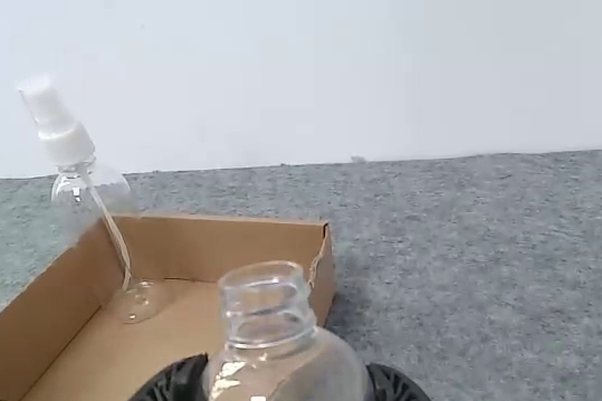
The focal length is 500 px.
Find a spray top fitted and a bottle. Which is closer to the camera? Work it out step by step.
Spray top fitted: pixel (66, 140), depth: about 25.6 cm
Bottle: pixel (91, 192), depth: about 28.4 cm
Compare the depths: 25.6 < 28.4
Closer to the camera: spray top fitted
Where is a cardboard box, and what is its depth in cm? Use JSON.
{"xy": [54, 365], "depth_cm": 29.4}
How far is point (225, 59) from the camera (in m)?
0.411
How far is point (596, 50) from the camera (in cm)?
37.0
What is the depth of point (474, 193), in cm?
38.2
